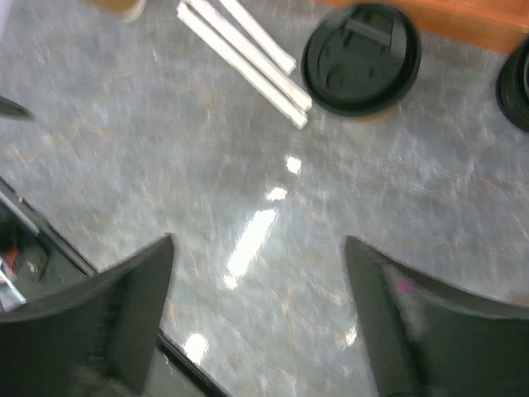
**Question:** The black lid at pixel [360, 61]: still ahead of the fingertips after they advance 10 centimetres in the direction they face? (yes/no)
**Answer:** yes

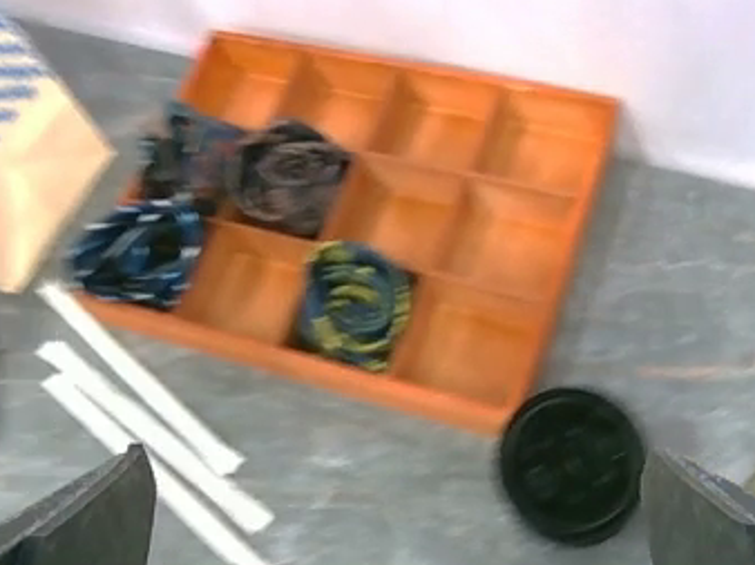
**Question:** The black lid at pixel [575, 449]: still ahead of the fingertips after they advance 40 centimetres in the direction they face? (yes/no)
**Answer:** no

